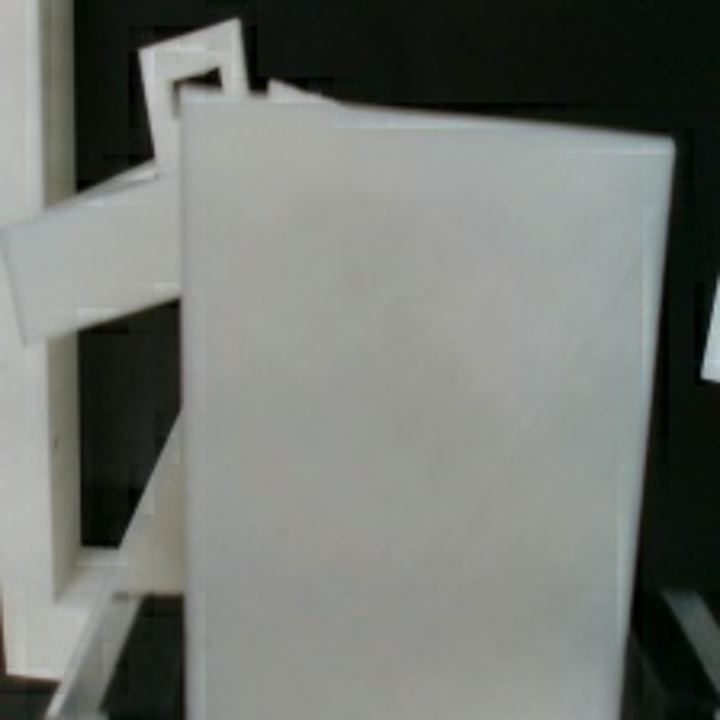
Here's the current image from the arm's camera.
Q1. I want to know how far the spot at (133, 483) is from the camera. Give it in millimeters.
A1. ~234 millimeters.

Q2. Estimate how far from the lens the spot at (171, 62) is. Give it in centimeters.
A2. ~21.0 centimeters.

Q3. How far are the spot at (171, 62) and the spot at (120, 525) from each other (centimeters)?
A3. ~12.0 centimeters.

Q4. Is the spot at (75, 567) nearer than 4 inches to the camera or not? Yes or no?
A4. No.

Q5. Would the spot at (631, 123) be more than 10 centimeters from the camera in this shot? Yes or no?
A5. Yes.

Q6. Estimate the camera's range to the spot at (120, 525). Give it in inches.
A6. ~9.3 inches.

